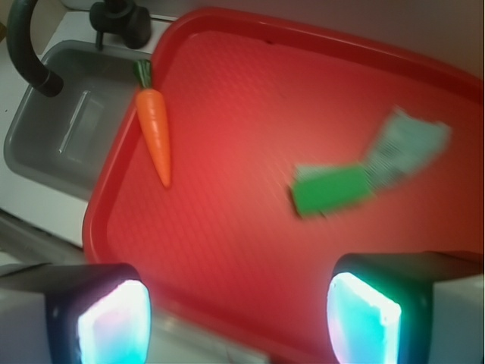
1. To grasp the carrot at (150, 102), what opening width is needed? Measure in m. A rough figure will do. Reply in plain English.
Edge to edge, the carrot at (150, 102) spans 0.03 m.
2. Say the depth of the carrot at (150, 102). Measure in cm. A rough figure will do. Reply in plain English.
From where the picture was taken, the carrot at (150, 102) is about 26 cm away.
